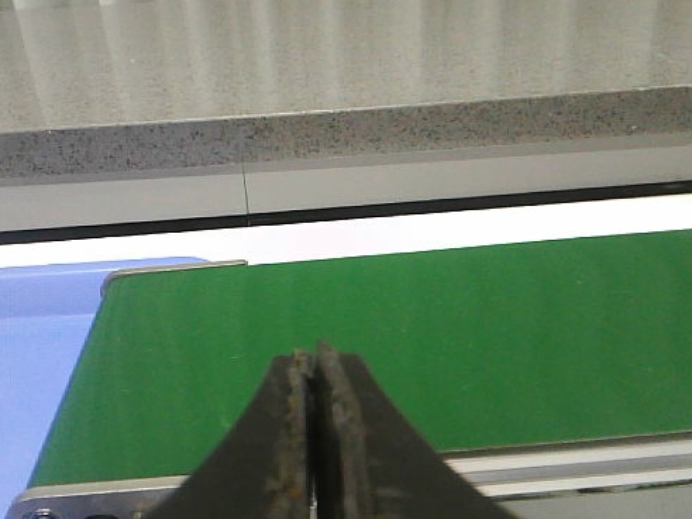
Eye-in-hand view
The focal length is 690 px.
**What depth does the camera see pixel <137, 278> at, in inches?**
14.4

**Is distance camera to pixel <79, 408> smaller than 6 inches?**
No

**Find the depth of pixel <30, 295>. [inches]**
17.7

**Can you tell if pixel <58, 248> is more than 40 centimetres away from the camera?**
Yes

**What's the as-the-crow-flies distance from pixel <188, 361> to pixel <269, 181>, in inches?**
11.0

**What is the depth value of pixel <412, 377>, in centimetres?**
28.9

